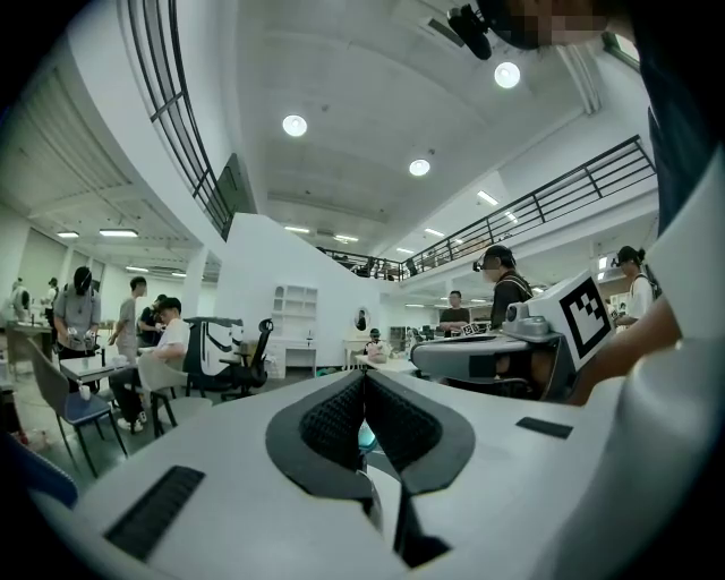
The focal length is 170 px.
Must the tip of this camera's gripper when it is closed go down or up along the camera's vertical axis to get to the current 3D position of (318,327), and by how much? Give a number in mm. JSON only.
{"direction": "down", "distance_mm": 920}

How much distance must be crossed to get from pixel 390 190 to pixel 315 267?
4.291 meters

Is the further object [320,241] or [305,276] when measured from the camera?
[320,241]

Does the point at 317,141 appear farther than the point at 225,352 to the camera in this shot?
Yes

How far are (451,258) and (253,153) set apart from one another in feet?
21.879

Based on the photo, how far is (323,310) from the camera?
411.1cm

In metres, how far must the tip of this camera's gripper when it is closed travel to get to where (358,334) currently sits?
4.617

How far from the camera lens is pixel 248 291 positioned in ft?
11.465

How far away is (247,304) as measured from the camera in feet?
11.225

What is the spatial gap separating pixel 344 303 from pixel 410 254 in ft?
24.026

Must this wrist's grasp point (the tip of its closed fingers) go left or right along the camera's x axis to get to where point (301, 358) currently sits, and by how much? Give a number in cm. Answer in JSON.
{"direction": "left", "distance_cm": 141.3}

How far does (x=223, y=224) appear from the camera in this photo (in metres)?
3.596

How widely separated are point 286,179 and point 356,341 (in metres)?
6.189

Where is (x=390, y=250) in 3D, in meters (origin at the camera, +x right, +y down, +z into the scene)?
(1.690, -2.208, 10.192)

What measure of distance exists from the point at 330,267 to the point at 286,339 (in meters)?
2.084

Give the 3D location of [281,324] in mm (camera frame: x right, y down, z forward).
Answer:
(-1804, 835, 3584)

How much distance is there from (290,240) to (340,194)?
3497mm

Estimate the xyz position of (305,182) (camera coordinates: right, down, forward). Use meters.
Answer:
(-2.156, -3.953, 5.741)

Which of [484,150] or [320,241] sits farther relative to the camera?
[320,241]

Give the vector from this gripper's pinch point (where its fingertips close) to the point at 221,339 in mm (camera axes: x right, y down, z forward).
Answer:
(-2228, 769, 2092)

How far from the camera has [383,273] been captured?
7299 mm

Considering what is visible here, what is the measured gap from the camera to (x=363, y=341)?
4.298 m

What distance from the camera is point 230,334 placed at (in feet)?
7.955

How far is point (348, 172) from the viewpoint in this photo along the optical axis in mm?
5311

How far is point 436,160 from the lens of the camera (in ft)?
14.451

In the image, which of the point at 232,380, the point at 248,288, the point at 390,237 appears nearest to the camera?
the point at 232,380

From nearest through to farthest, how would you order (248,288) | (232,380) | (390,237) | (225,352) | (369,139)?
1. (232,380)
2. (225,352)
3. (248,288)
4. (369,139)
5. (390,237)
